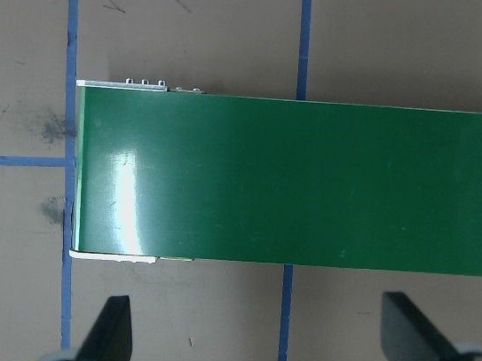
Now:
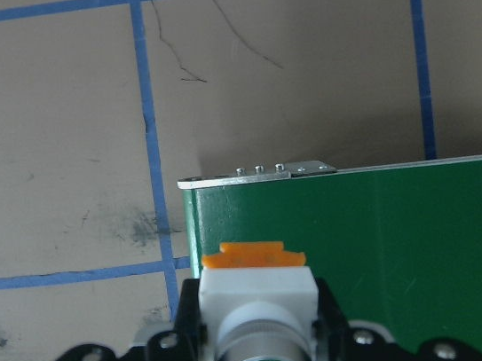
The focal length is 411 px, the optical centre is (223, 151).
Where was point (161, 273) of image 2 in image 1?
[63, 168]
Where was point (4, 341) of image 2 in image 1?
out of view
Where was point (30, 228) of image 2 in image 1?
out of view
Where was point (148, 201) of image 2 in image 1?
[61, 105]
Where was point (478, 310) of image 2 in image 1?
[298, 222]
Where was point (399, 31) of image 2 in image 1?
out of view
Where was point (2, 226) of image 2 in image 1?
out of view
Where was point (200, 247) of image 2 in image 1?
[85, 138]
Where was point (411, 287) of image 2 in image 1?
[248, 195]
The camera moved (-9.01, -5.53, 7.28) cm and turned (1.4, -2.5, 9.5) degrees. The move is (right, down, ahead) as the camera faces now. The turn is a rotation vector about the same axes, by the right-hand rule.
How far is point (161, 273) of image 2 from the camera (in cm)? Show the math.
Same point in image 1: (63, 168)
Lens distortion: small
Without the rotation = (63, 168) rotated by (-1.4, 2.5, -9.5) degrees = (89, 202)
Parallax in x = 89 − 161 = -72 px
Pixels from centre = 89 − 223 = -134 px
Depth = (focal length × move right − pixels from centre × move ahead) ÷ parallax = (411 × (-9.01) − (-134) × 7.28) ÷ (-72) = (-3703.11 − (-975.52)) ÷ (-72) = -2727.59 ÷ (-72) = 37.9 cm
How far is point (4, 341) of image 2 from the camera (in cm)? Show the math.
Same point in image 1: out of view, so can't triangulate
Estimated depth ≈ 38.0 cm
